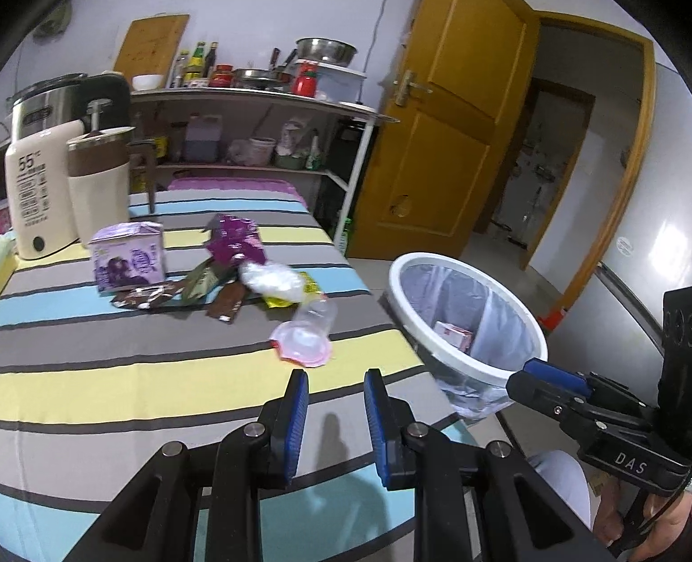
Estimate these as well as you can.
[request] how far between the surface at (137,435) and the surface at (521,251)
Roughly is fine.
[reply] 370 cm
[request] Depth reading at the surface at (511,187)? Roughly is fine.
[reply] 272 cm
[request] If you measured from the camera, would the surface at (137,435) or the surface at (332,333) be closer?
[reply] the surface at (137,435)
